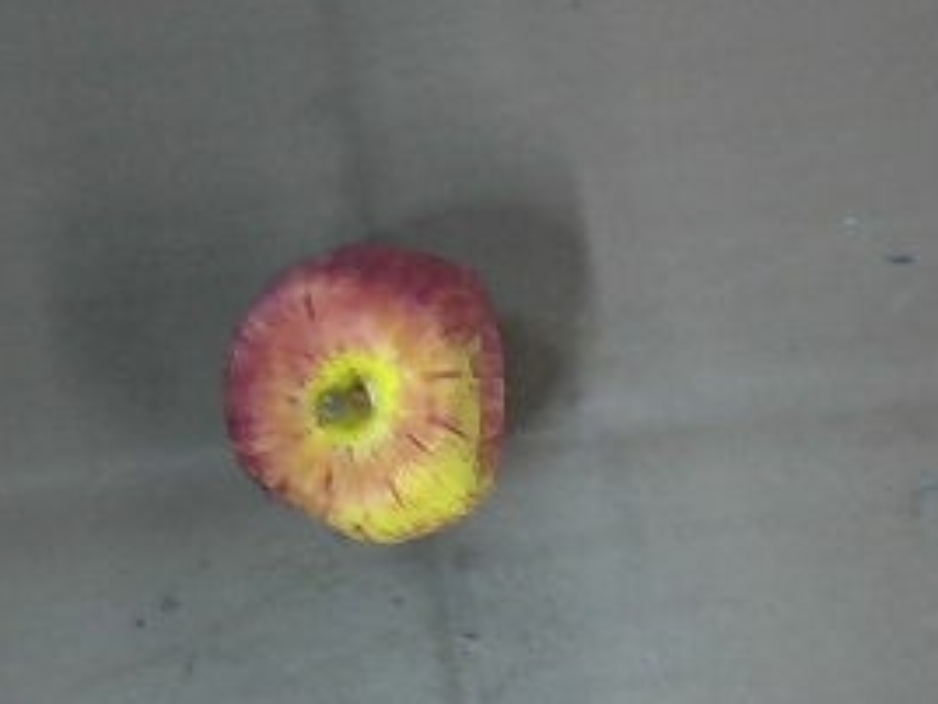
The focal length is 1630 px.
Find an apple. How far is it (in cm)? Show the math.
Pixel: (365, 359)
Opposite edges: (364, 246), (364, 537)
Apparent size = 537 − 246 = 291 px
True size ≈ 6.6 cm
Depth = focal length × true size ÷ apparent size = 1630 × 6.6 ÷ 291 = 37.0 cm
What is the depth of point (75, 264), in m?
0.428
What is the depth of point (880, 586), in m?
0.431
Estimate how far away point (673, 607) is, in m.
0.436
